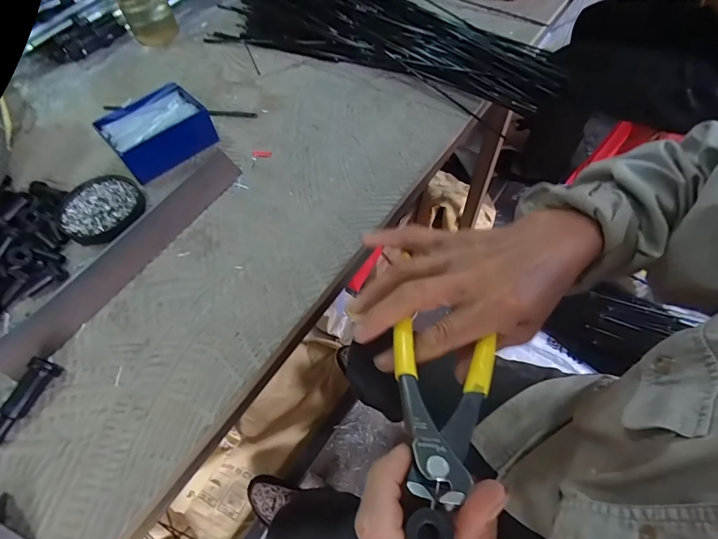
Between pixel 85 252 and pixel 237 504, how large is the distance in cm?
72.2

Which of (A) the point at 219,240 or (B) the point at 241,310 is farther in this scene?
(A) the point at 219,240

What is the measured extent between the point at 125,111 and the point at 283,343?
352 mm

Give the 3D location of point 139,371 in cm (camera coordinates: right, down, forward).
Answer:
(-18.6, 8.7, 32.4)

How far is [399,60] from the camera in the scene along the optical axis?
1.718 feet

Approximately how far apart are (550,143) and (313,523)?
1.234m

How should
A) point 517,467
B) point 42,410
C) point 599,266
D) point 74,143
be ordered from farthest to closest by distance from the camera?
point 74,143, point 517,467, point 42,410, point 599,266

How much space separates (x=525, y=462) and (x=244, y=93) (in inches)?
22.79

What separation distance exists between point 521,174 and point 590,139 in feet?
1.426

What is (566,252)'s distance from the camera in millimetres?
250

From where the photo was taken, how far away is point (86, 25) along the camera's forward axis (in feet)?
1.917

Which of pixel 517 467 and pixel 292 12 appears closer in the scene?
pixel 517 467

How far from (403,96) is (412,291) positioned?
0.381 meters

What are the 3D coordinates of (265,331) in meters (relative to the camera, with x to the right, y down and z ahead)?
(-0.083, 0.055, 0.337)

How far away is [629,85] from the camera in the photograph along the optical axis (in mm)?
751

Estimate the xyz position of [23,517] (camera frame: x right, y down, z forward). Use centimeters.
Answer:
(-23.9, 17.7, 27.1)

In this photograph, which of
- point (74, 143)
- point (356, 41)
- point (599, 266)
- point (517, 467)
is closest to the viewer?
point (599, 266)

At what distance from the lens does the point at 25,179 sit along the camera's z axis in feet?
1.497

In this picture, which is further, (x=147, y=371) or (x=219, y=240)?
(x=219, y=240)

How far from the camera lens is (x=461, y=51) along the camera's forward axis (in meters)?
0.499

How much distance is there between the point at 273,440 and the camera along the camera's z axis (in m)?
0.911

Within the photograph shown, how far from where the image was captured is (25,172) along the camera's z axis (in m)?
0.462

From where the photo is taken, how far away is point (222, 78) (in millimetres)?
556
